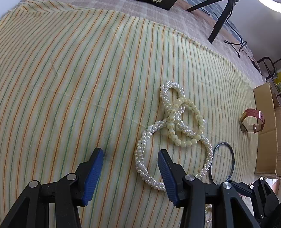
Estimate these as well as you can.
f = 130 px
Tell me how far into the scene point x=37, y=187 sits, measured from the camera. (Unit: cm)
It's about 5.5cm away.

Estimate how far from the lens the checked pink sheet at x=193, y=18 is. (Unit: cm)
Close to 28.6cm.

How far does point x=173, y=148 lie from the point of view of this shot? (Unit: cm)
14.3cm.

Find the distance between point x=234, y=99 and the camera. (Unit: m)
Depth: 0.225m.

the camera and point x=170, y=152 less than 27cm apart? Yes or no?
Yes.

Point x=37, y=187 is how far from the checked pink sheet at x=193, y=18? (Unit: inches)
Around 17.8in.

